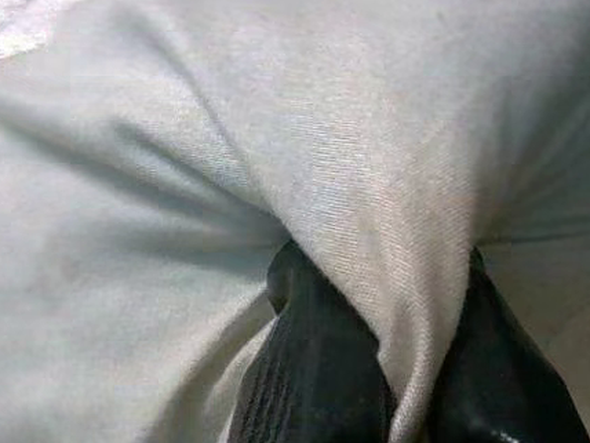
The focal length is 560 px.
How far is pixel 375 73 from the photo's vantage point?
0.262 feet

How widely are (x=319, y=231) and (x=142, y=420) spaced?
4.7 cm

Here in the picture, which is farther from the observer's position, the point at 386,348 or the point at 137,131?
the point at 137,131

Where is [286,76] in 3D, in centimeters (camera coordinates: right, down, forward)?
(-0.1, -2.1, 8.3)

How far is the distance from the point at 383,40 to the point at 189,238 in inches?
1.89

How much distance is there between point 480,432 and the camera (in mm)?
55

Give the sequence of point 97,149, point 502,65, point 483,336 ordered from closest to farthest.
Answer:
point 483,336 → point 502,65 → point 97,149

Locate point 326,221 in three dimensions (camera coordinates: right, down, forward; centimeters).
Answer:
(0.4, 0.0, 6.8)

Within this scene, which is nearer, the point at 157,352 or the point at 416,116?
the point at 416,116

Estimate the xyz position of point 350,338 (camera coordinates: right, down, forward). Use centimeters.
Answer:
(0.6, 1.3, 6.3)

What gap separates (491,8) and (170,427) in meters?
0.088

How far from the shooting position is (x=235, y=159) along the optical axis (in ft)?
0.275

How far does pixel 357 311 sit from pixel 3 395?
7.5 centimetres

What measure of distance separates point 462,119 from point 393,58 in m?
0.014

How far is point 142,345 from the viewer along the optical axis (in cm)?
9.9

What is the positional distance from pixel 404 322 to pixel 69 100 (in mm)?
85

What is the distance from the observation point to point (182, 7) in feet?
0.342

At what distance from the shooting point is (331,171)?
71mm

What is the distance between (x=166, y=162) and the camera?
97 mm

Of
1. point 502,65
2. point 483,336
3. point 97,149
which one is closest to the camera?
point 483,336

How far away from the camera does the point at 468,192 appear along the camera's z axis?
0.231ft

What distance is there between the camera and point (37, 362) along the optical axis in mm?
105

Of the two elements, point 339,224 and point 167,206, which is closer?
point 339,224
